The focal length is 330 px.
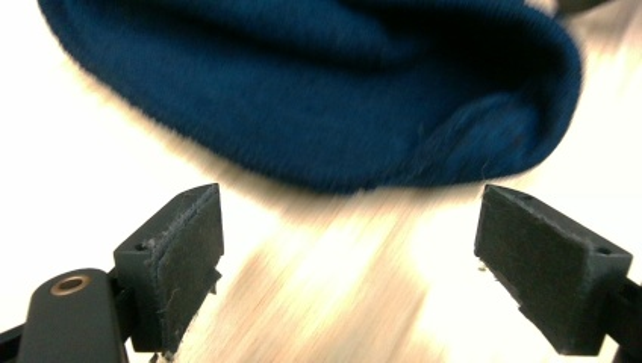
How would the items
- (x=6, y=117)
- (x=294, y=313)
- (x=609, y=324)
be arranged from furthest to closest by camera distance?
(x=6, y=117) > (x=294, y=313) > (x=609, y=324)

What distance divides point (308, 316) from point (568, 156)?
134 millimetres

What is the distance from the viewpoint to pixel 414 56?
0.15 m

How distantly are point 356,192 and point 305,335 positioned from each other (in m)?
0.06

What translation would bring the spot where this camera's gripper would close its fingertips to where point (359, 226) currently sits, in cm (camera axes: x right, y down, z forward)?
(0.5, 1.0, 1.5)

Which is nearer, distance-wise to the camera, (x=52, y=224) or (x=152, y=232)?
(x=152, y=232)

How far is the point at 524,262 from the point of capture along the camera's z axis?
0.257 ft

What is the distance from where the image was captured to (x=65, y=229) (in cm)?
12.1

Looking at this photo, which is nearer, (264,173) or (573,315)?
(573,315)

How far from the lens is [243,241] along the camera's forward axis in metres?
0.12

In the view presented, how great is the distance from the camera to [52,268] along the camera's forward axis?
115mm

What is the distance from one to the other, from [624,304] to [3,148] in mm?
201

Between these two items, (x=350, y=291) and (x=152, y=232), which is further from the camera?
(x=350, y=291)

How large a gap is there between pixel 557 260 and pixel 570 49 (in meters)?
0.11

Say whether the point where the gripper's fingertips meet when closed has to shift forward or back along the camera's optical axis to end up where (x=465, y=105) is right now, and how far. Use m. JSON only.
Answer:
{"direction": "forward", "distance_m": 0.025}

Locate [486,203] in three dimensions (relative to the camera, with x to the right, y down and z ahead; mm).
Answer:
(46, 6, 90)

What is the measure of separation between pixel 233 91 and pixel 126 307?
0.10 metres

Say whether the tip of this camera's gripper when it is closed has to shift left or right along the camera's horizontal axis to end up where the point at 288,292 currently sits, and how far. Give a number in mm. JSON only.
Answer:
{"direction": "left", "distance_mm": 21}

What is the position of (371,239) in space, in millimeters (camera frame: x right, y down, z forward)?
(19, 22, 127)

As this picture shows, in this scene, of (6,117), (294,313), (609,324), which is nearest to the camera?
(609,324)

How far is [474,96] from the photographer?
14.8cm

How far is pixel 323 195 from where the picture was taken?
0.435ft

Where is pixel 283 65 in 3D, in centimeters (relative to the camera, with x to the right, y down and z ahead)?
(-1.7, -5.3, 14.9)

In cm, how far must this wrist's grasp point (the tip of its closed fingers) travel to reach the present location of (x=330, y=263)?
2.5

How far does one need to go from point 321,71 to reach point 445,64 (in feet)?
0.20

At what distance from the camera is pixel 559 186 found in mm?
141

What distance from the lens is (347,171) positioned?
0.438 ft
